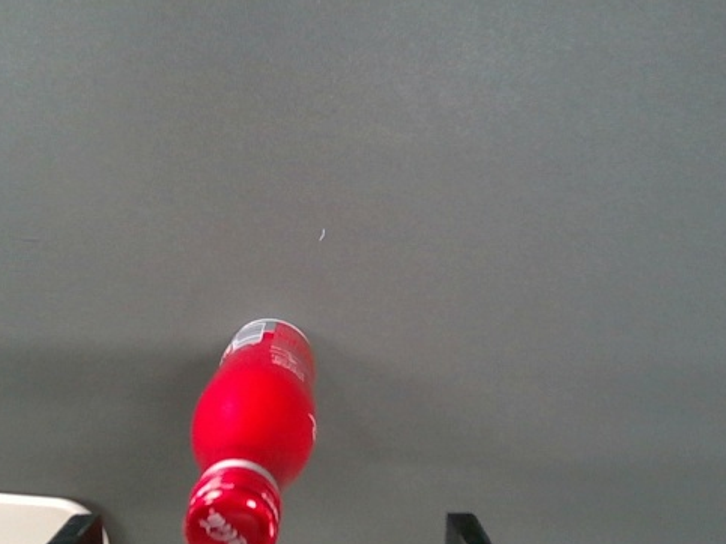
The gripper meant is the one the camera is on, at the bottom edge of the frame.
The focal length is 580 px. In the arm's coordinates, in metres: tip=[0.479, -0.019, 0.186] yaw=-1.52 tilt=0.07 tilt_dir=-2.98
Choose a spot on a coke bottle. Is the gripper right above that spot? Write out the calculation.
Coke bottle: at (245, 445)
Going straight down, the gripper lands at: (273, 480)
Error right in the image ≈ -0.010 m
Error up in the image ≈ 0.005 m
Image right, in the arm's axes = (cos(yaw), sin(yaw)) = (cos(-1.52), sin(-1.52)) = (0.051, -0.999)
Image up, in the arm's axes = (-sin(yaw), cos(yaw)) = (0.999, 0.051)
Move = error right × image right + error up × image up = -0.010 × (0.051, -0.999) + 0.005 × (0.999, 0.051) = (0.004, 0.010) m
Goal = tip + move = (0.479, -0.019) + (0.004, 0.010) = (0.483, -0.009) m
Distance to move = √(0.004² + 0.010²) = 0.011 m
Lined up (within 0.02 m)? 0.011 < 0.02, so yes
